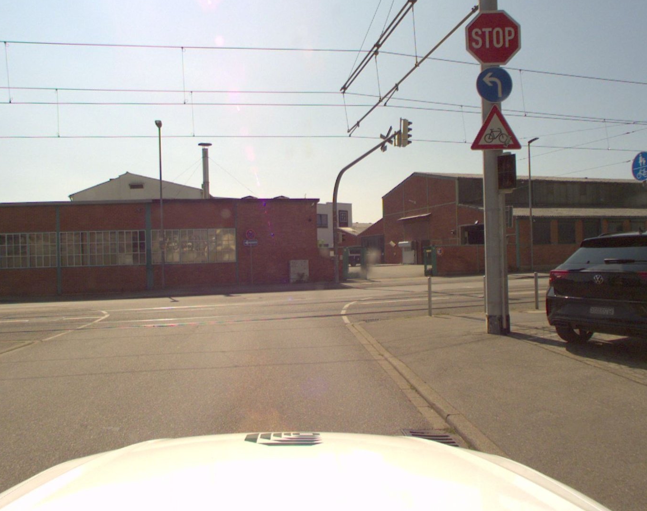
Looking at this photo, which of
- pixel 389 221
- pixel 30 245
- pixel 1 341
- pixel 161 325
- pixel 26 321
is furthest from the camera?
pixel 389 221

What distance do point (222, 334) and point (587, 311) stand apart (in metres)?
5.81

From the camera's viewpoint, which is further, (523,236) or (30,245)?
(523,236)

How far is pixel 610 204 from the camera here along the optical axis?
4665 centimetres

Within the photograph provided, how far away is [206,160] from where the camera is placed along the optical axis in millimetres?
27111

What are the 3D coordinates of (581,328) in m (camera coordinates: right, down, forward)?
(3.66, 1.03, 7.04)

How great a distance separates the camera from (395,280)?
2795cm

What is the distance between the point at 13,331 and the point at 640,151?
13.6m

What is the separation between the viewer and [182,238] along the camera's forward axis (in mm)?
26113

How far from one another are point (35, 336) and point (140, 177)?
116 ft

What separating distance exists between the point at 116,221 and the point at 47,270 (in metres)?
4.74

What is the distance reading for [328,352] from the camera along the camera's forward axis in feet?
23.5

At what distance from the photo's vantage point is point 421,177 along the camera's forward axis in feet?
148

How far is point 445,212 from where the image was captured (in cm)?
4185

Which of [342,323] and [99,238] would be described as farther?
[99,238]

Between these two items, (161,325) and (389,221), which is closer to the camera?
(161,325)

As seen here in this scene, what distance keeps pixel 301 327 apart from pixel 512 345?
4.08 meters

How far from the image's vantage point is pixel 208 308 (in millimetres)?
12973

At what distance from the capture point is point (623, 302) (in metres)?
5.75

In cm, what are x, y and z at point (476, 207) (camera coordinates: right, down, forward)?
(1191, -373, 3823)

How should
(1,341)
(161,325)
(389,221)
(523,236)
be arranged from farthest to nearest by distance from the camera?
1. (389,221)
2. (523,236)
3. (161,325)
4. (1,341)

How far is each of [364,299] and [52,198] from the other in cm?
1965

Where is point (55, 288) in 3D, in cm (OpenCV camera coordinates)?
(-1531, 185, 2467)
